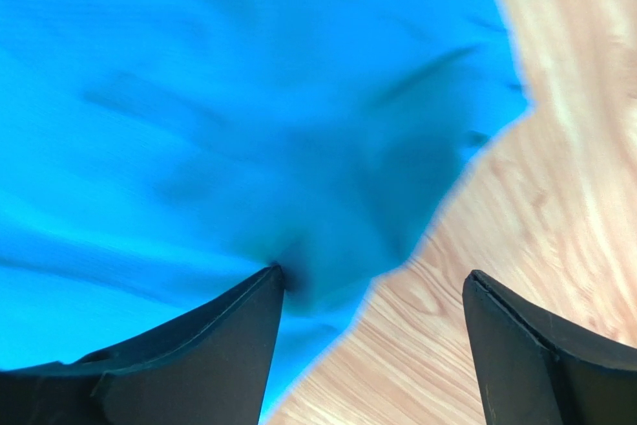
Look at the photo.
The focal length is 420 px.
I need to know whether the cloth near (213, 137) is less than 3 cm from the hand's fingertips. Reply YES or NO. NO
